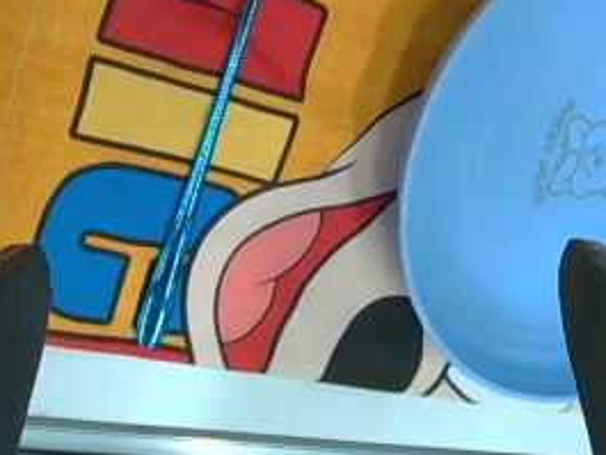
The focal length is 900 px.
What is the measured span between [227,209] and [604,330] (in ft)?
0.649

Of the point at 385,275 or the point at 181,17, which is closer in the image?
the point at 181,17

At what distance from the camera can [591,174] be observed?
36.6 centimetres

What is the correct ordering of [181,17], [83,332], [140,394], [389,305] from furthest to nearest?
[389,305] → [140,394] → [83,332] → [181,17]

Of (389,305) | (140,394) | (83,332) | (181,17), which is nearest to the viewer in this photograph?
(181,17)

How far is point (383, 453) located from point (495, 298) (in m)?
0.083

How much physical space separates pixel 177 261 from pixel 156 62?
0.072m

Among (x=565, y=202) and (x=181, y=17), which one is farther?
(x=565, y=202)

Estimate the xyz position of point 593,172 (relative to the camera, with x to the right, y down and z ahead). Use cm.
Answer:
(11.9, -2.3, 36.6)

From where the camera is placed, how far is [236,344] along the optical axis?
33.6 centimetres

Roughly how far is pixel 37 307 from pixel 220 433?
21.9 centimetres

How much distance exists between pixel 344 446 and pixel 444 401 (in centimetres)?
4.7

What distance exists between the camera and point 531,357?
37.9 cm

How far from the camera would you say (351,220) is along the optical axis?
0.332 metres

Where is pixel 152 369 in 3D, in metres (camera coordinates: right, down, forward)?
(-0.055, 0.051, 0.329)

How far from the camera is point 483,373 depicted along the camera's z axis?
14.05 inches

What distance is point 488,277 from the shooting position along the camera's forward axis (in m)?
0.363

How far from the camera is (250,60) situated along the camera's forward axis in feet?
0.962

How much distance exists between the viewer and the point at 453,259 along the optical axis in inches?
13.76

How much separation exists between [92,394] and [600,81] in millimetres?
226

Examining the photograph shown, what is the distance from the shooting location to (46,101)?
0.275m

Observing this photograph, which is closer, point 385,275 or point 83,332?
point 83,332

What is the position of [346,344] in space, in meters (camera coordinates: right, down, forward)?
(0.017, 0.045, 0.355)
